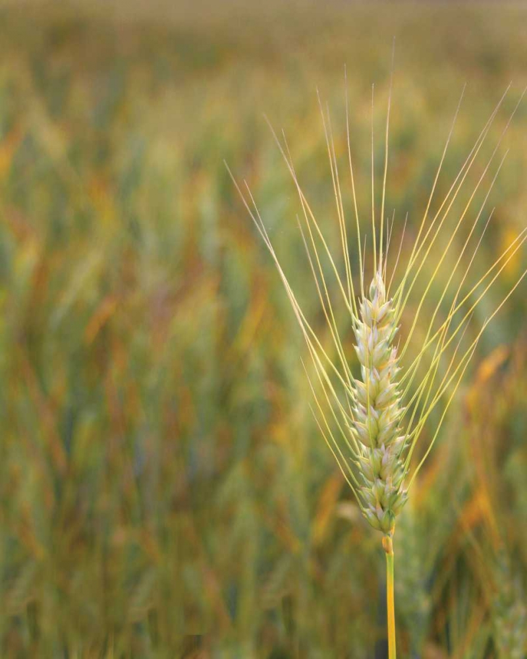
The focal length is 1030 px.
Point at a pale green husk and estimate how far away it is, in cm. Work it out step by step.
Location: (379, 410)
Edge pixels: (375, 276), (385, 531)
Apparent size = √((385 − 375)² + (531 − 276)²) = 255 px
Real size ≈ 8.5 cm
Depth = focal length × real size ÷ apparent size = 1030 × 8.5 ÷ 255 = 34.3 cm
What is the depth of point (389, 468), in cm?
33.7
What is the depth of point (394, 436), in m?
0.344
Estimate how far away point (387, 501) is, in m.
0.330
